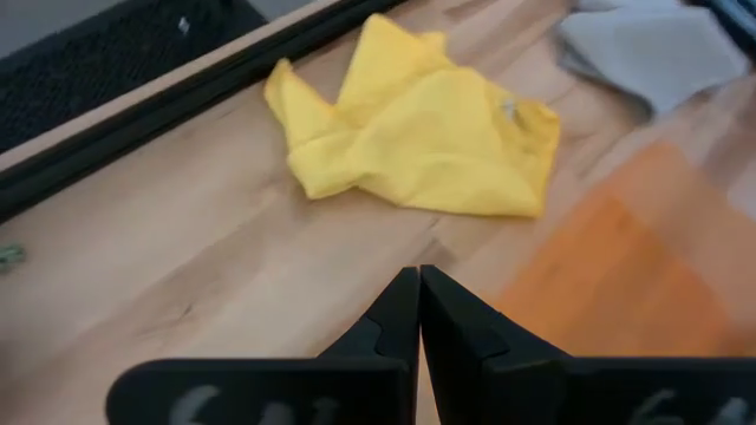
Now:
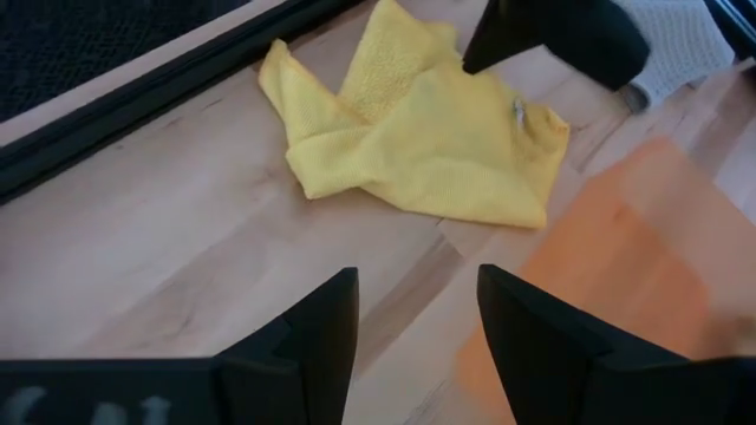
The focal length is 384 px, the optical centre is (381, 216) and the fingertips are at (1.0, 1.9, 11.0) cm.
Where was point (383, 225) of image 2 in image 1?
[380, 222]
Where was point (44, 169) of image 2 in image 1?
[70, 173]
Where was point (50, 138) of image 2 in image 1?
[76, 147]
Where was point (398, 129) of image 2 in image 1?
[390, 129]
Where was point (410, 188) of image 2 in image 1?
[404, 185]
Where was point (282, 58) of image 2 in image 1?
[284, 73]
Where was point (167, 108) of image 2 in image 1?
[181, 120]
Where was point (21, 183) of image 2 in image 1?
[51, 185]
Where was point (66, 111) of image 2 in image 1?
[90, 124]
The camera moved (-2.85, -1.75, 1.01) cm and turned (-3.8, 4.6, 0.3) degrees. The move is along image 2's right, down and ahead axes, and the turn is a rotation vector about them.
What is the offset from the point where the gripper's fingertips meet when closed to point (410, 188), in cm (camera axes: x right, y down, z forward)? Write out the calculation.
Same point in image 1: (404, 185)
Lens distortion: small
With the camera's turn undone = (404, 185) rotated by (3.8, -4.6, -0.3) degrees = (373, 159)
Shift in x = 373 - 410 = -37 px
Pixels from centre = 373 - 381 = -8 px
Depth = (focal length * move right - pixels from centre * move ahead) / shift = (384 * (-2.85) - (-8) * 1.01) / (-37) = (-1094.4 - (-8.08)) / (-37) = -1086.32 / (-37) = 29.4 cm
Right of the camera = (x - centre x) * depth / focal length = (410 - 381) * 29.4 / 384 = 2.2 cm
Down from the camera = (y - centre y) * depth / focal length = (188 - 216) * 29.4 / 384 = -2.1 cm
From the fingertips = (right, down, depth) - fingertips = (2.2, -2.1, 29.4) - (1.0, 1.9, 11.0) = (1.2, -4.0, 18.4) cm
Between the fingers? no
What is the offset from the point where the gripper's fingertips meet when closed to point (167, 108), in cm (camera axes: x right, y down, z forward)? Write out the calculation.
Same point in image 1: (181, 120)
Lens distortion: small
With the camera's turn undone = (181, 120) rotated by (3.8, -4.6, -0.3) degrees = (135, 88)
Shift in x = 135 - 167 = -32 px
Pixels from centre = 135 - 381 = -246 px
Depth = (focal length * move right - pixels from centre * move ahead) / shift = (384 * (-2.85) - (-246) * 1.01) / (-32) = (-1094.4 - (-248.46)) / (-32) = -845.94 / (-32) = 26.4 cm
Right of the camera: about -15.0 cm
Down from the camera: about -7.5 cm
From the fingertips = (right, down, depth) - fingertips = (-15.0, -7.5, 26.4) - (1.0, 1.9, 11.0) = (-16.0, -9.4, 15.4) cm
Between the fingers? no
